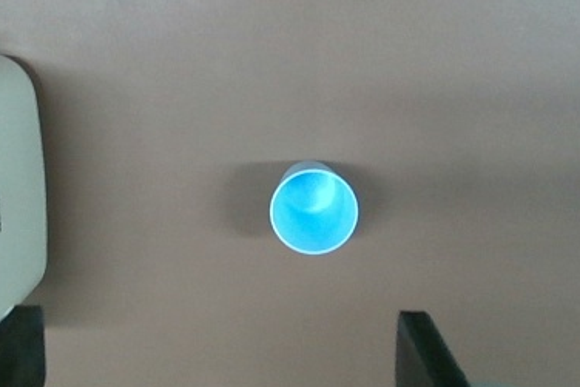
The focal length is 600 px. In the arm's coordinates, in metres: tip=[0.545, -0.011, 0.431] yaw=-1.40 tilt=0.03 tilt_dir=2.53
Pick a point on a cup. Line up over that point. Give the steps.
Cup: at (313, 204)
Going straight down, the gripper lands at: (259, 131)
Gap right in the image: about 0.052 m
Gap up in the image: about -0.073 m
Image right, in the arm's axes = (cos(yaw), sin(yaw)) = (cos(-1.40), sin(-1.40)) = (0.170, -0.985)
Image up, in the arm's axes = (-sin(yaw), cos(yaw)) = (0.985, 0.170)
Move = gap right * image right + gap up * image up = 0.052 * (0.170, -0.985) + (-0.073) * (0.985, 0.170) = (-0.063, -0.064) m
Target = tip + move = (0.545, -0.011) + (-0.063, -0.064) = (0.482, -0.075) m
Length of the move = sqrt((-0.063)^2 + (-0.064)^2) = 0.090 m
Lined up before moving (within 0.02 m)? 0.090 >= 0.02, so no
